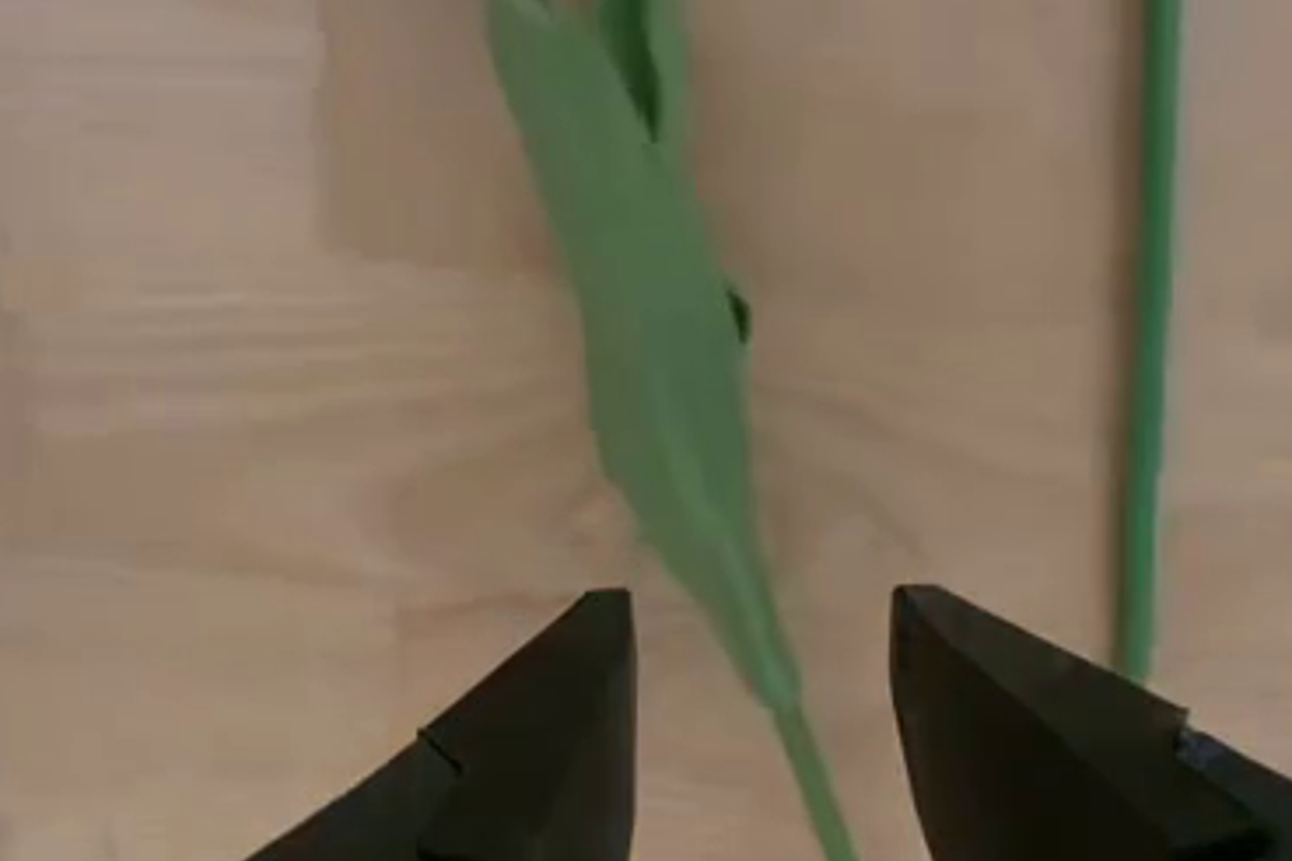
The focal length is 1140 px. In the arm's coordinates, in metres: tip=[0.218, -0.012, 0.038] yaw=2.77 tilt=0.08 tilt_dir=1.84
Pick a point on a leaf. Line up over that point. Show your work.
Leaf: pixel (660, 365)
Where the gripper would land: (712, 456)
Error right in the picture ≈ -0.006 m
Error up in the picture ≈ 0.014 m
Picture right, in the arm's axes = (cos(yaw), sin(yaw)) = (cos(2.77), sin(2.77)) = (-0.932, 0.363)
Picture up, in the arm's axes = (-sin(yaw), cos(yaw)) = (-0.363, -0.932)
Move = error right × picture right + error up × picture up = -0.006 × (-0.932, 0.363) + 0.014 × (-0.363, -0.932) = (0.001, -0.015) m
Goal = tip + move = (0.218, -0.012) + (0.001, -0.015) = (0.219, -0.027) m
Length of the move = √(0.001² + (-0.015)²) = 0.015 m
Lined up to begin with (within 0.02 m)? 0.015 < 0.02, so yes
